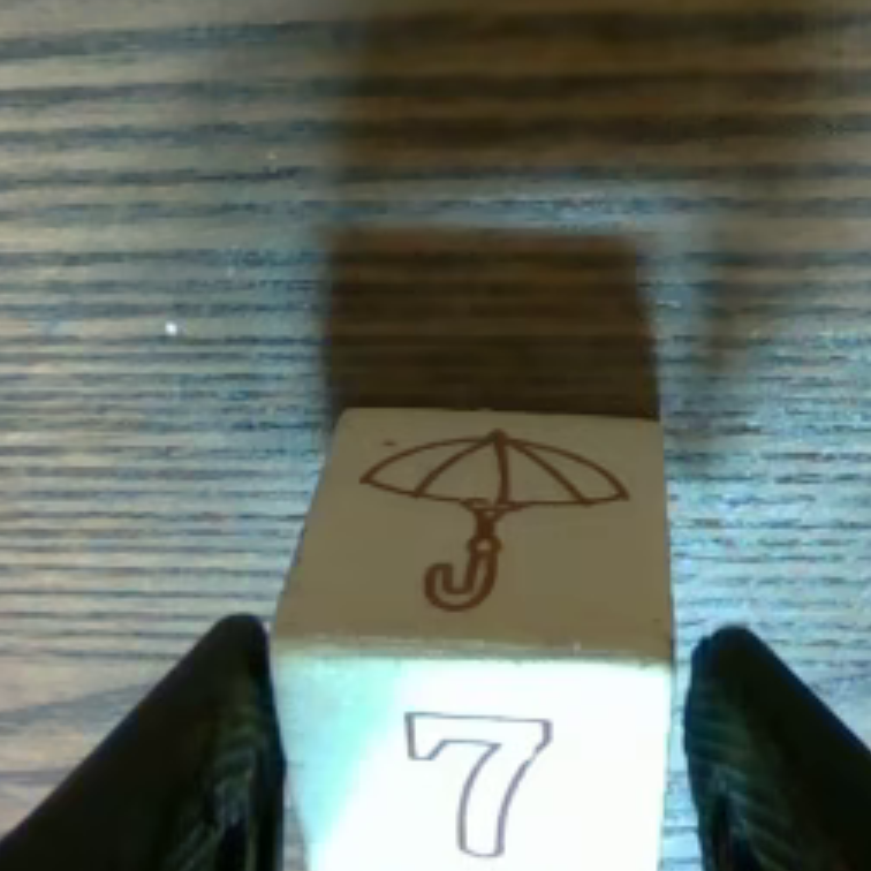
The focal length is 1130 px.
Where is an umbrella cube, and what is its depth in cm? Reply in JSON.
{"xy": [475, 603], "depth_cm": 8.5}
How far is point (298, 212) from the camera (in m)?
0.10
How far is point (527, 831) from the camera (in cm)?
8.9
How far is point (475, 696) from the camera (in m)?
0.08
